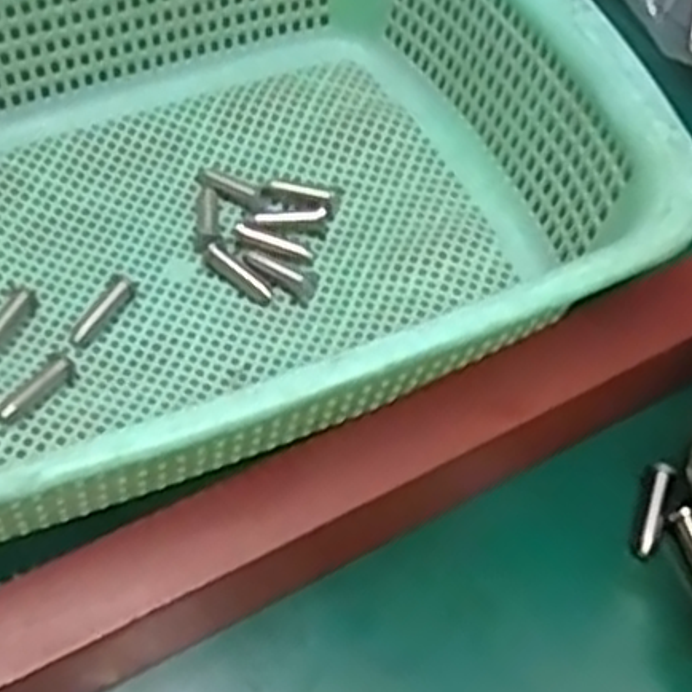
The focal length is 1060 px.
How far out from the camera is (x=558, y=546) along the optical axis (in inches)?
13.46

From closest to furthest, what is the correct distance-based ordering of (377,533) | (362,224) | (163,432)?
(163,432) < (377,533) < (362,224)

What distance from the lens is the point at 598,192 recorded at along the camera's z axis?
35.8 cm

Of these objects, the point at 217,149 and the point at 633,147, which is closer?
the point at 633,147

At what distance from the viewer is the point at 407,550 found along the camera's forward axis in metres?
0.34

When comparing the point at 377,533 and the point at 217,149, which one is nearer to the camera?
the point at 377,533

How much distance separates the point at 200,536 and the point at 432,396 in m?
0.08

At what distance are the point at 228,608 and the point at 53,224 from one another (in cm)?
17.3

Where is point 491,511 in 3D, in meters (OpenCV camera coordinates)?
(0.046, 0.053, 0.346)

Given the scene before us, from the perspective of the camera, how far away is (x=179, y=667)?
307mm

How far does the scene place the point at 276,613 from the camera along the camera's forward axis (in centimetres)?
31.9

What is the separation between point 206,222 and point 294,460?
0.13m

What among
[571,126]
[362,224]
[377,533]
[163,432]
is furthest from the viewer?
[362,224]

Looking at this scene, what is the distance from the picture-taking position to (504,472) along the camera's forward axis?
350 millimetres

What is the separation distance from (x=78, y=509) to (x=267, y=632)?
0.219 ft

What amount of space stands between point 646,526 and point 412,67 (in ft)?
0.68

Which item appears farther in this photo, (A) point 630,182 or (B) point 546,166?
(B) point 546,166

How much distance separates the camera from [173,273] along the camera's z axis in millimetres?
391

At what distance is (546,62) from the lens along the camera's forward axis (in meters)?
0.38

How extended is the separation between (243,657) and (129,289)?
138 millimetres

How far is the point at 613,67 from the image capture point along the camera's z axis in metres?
0.35

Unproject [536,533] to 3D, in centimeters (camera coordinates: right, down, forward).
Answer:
(6.0, 5.9, 34.3)

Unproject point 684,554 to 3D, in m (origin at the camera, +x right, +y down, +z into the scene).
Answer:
(0.106, 0.065, 0.346)
